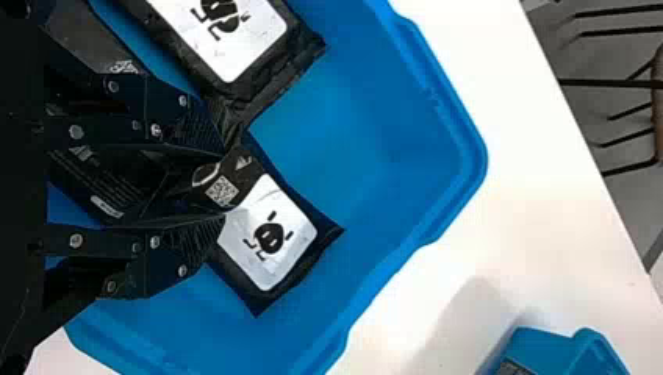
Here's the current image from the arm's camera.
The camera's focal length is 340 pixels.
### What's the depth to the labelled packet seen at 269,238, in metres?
0.227 metres

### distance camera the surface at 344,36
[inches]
8.9 inches

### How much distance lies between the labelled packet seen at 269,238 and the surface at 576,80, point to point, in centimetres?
136.9 centimetres

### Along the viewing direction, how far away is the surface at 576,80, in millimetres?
1176 millimetres

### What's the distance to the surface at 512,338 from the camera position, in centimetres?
37.8 centimetres

